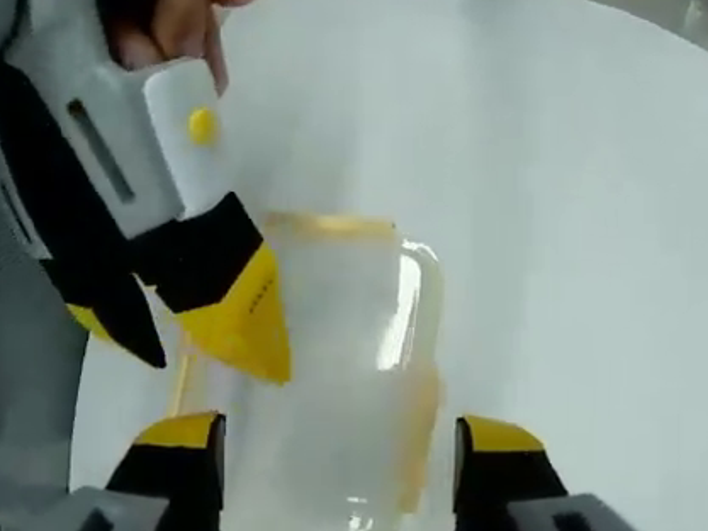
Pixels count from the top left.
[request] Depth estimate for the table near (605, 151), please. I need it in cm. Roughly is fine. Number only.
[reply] 24
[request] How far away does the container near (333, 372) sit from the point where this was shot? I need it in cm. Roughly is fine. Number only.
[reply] 21
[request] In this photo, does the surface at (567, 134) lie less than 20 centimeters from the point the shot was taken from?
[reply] no
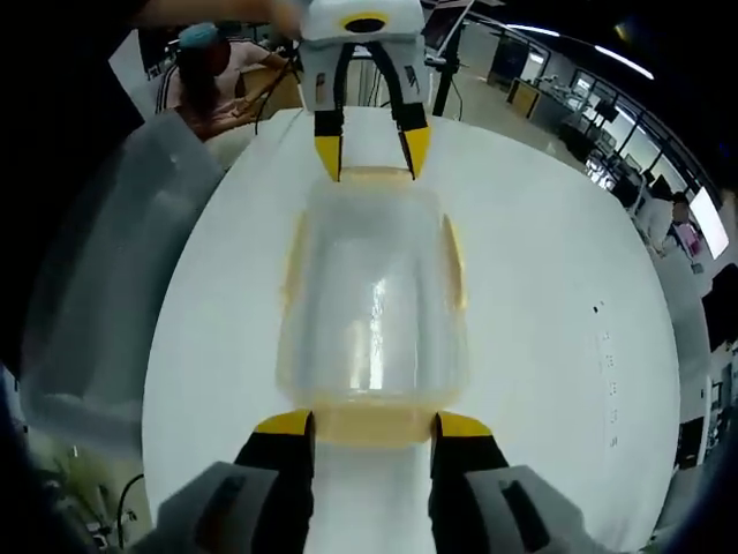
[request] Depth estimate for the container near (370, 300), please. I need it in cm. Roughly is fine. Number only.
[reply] 22
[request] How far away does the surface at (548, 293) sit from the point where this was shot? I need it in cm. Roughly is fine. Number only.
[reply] 25
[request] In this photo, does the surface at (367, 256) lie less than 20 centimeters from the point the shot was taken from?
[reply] no
